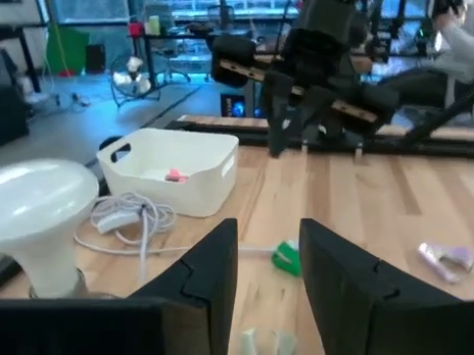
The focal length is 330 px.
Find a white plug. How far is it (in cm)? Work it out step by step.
Position in the image: (121, 218)
Edges: (97, 227), (137, 213)
Span in pixels = √((137 − 97)² + (227 − 213)²) = 42 px
Actual span ≈ 5.6 cm
Distance from the camera = focal length × actual span / span in pixels = 330 × 5.6 / 42 = 44.0 cm
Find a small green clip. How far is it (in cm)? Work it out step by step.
Position in the image: (284, 254)
Edges: (286, 242), (286, 271)
Span in pixels = 271 − 242 = 29 px
Actual span ≈ 3.4 cm
Distance from the camera = focal length × actual span / span in pixels = 330 × 3.4 / 29 = 38.7 cm
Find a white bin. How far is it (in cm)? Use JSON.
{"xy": [200, 154], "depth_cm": 57.7}
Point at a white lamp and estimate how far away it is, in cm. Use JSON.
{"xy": [14, 213], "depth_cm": 20.2}
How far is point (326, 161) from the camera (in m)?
0.643
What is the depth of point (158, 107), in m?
3.716
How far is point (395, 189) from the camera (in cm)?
54.1
